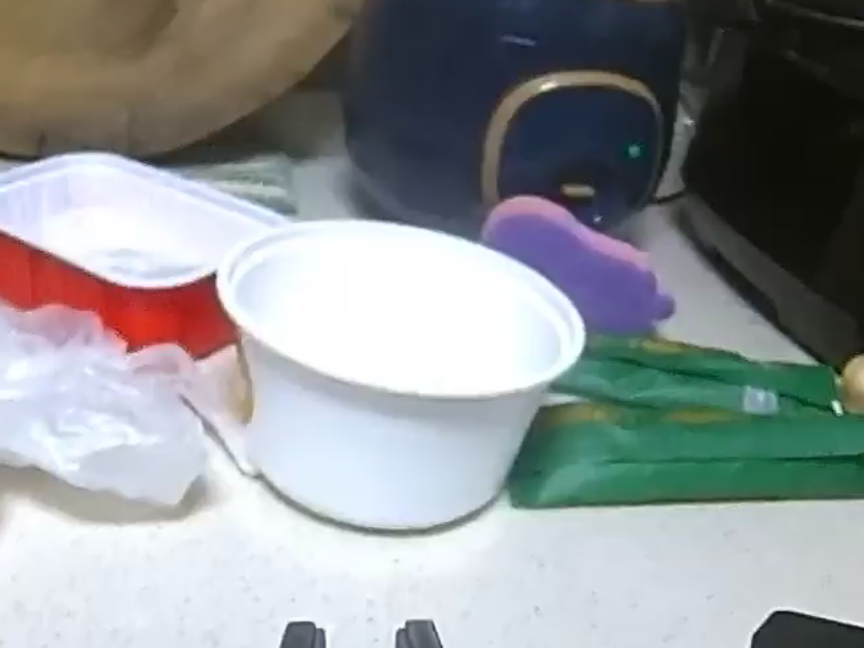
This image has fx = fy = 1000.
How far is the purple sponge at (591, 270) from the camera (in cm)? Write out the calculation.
Actual span ≈ 10.6 cm
Endpoints: (506, 200), (657, 324)
Span in the image = sqrt((657 - 506)^2 + (324 - 200)^2) = 195 px
Depth = focal length * actual span / span in the image = 1000 * 10.6 / 195 = 54.4 cm
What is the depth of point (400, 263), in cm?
44.3
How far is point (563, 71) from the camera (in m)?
0.523
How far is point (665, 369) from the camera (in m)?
0.490
